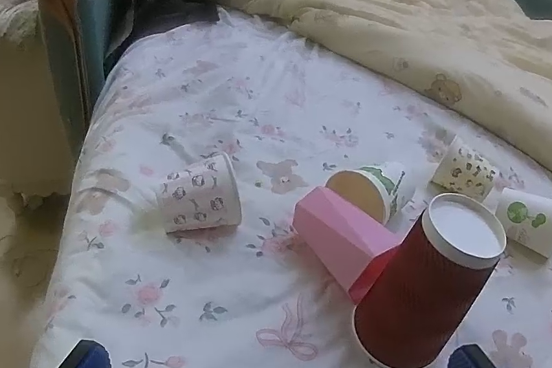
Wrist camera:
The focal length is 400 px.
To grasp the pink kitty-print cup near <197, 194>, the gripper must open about seven centimetres.
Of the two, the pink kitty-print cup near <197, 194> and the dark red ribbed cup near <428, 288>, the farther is the pink kitty-print cup.
